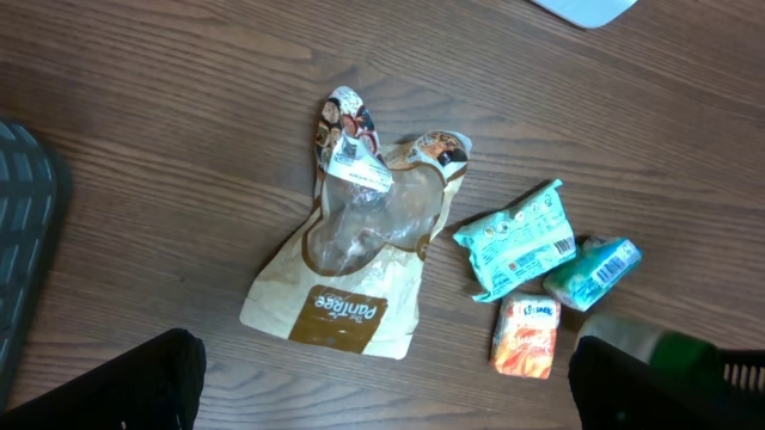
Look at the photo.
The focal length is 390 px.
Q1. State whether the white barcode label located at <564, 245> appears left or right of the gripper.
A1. right

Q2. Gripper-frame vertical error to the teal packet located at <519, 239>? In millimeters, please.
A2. down by 102 millimeters

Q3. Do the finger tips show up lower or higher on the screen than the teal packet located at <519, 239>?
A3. lower

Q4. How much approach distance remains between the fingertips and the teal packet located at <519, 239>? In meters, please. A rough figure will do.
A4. about 0.24 meters

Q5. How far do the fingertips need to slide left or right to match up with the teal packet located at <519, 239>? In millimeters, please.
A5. right by 123 millimeters

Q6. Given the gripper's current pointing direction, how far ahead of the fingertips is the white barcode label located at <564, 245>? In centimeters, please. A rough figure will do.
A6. about 24 centimeters

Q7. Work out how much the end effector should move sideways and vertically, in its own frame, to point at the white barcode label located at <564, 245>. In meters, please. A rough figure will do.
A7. right by 0.17 meters / down by 0.11 meters

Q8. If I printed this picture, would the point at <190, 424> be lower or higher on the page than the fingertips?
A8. lower

